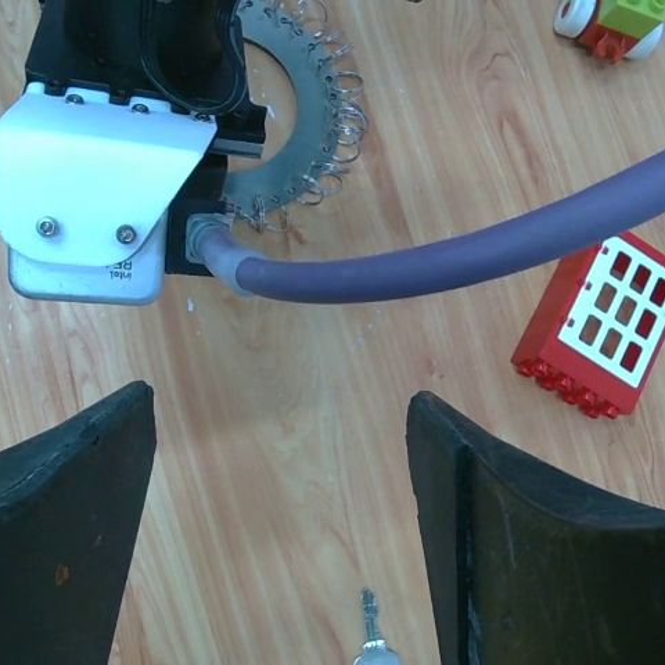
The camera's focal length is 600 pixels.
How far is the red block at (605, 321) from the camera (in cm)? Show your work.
Actual size: about 7.0 cm
Opposite edges: (544, 291), (659, 349)
Size in pixels = sqrt((659 - 544)^2 + (349 - 291)^2) = 129 px
Distance from the camera = focal length * actual size / size in pixels = 600 * 7.0 / 129 = 32.6 cm
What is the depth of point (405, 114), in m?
0.364
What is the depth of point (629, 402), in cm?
32.6
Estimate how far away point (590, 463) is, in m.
0.352
